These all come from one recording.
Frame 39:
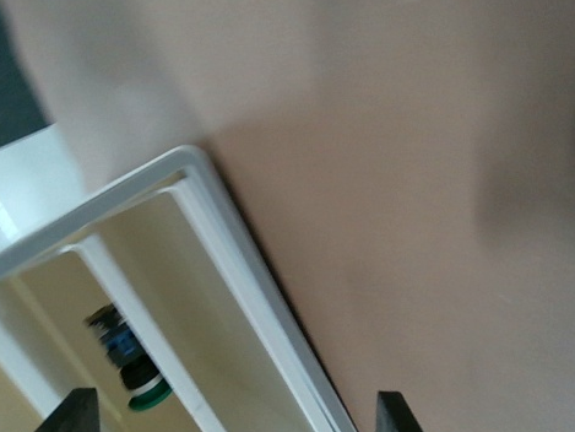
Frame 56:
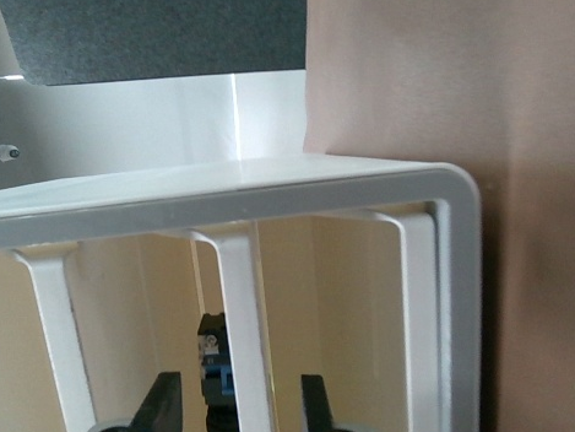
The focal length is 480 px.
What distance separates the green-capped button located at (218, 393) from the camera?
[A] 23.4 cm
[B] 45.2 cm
A

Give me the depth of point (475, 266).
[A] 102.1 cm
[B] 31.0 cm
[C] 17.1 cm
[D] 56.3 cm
C

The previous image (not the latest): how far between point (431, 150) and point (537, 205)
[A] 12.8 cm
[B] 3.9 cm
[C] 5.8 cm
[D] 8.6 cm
B

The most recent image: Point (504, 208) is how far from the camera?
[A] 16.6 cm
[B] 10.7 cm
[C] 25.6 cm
A

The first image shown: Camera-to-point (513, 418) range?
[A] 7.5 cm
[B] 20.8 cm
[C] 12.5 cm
B

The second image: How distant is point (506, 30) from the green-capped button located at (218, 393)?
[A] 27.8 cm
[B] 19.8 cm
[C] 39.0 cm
B

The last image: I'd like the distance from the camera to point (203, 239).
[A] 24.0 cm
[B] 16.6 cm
B

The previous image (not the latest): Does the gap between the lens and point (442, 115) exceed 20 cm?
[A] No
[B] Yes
A

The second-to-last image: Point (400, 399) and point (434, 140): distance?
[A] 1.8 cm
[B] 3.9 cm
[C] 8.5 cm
C

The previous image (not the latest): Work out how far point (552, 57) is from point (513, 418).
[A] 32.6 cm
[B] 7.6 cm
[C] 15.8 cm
C

